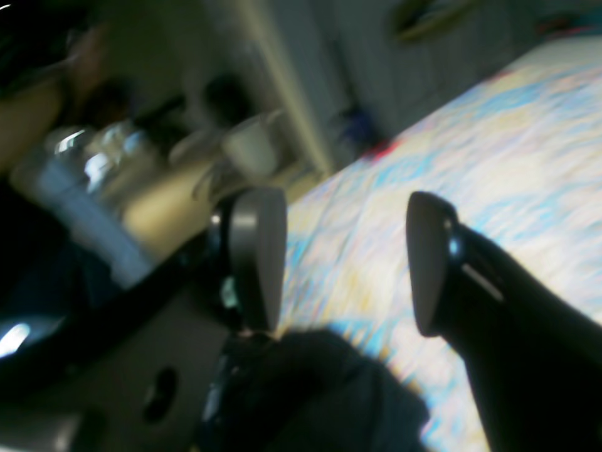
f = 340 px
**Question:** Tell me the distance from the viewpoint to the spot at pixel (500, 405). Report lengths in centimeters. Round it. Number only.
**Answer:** 6

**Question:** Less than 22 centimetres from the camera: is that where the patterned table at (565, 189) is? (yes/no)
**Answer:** No.

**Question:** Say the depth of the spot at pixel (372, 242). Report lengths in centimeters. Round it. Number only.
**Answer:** 51

